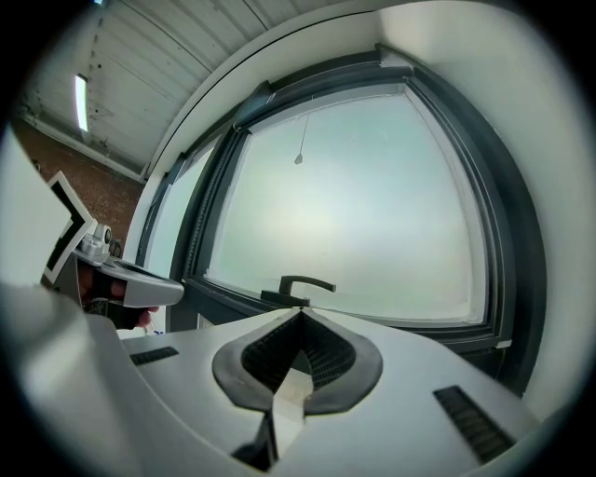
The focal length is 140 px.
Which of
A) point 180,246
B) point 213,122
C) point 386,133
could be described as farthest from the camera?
point 213,122

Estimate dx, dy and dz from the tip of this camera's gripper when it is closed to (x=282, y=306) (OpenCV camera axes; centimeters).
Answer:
(-2.9, 8.2, 15.8)

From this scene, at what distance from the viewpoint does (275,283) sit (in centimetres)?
32.9

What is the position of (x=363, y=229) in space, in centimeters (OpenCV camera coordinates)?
(13.0, -2.1, 27.7)

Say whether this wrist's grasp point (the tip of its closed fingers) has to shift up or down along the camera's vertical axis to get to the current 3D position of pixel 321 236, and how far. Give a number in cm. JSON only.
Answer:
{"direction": "up", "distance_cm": 6.1}

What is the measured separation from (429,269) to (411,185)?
182 mm

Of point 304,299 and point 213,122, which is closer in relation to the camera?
point 304,299

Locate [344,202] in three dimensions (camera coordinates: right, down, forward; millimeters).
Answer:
(101, -86, 313)

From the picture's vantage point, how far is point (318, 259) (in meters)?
0.301

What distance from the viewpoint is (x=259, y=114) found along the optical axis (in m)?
0.515

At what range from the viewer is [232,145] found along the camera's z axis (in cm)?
57.3

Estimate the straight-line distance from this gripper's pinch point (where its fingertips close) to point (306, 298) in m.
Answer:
0.182

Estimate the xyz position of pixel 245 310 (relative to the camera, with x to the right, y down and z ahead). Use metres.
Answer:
(-0.117, 0.151, 0.270)

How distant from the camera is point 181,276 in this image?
0.424 metres

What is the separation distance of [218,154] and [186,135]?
1598 millimetres

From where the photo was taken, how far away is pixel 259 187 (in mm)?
468

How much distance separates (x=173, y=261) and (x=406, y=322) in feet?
2.340

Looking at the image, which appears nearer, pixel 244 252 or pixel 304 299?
pixel 304 299

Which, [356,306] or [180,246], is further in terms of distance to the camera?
[180,246]

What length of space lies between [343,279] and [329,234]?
0.335ft

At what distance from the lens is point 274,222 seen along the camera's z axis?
38.9 centimetres

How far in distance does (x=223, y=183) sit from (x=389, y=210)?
0.618 metres

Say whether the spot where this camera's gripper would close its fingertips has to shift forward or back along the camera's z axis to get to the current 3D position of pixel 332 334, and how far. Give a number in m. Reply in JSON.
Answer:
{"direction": "back", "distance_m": 0.034}

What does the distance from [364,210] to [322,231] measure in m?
0.104

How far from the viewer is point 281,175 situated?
0.436m

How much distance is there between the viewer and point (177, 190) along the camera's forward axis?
44.07 inches

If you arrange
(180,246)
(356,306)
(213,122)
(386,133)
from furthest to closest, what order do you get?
(213,122)
(180,246)
(386,133)
(356,306)
